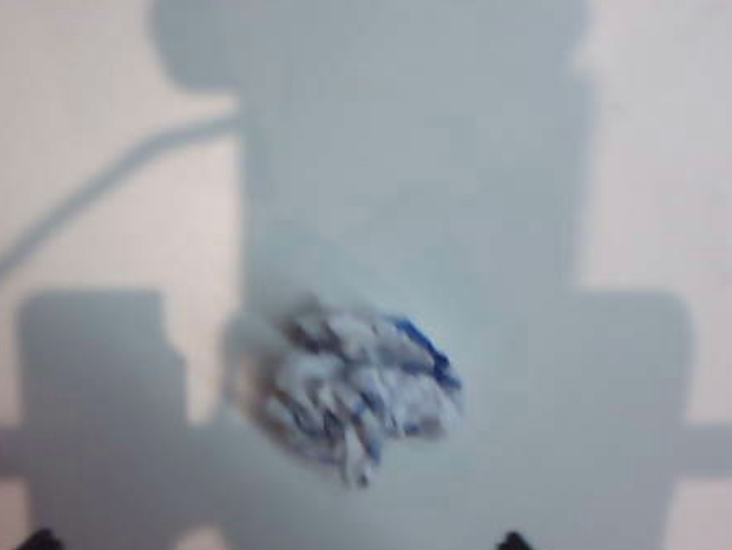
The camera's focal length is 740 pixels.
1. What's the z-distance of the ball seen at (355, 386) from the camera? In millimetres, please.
150 millimetres
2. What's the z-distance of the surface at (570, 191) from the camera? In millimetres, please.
162 millimetres
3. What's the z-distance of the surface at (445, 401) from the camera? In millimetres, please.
163 millimetres
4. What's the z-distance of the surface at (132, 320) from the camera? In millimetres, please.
165 millimetres
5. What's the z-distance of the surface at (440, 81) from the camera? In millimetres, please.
157 millimetres
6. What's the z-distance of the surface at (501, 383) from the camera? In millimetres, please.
170 millimetres
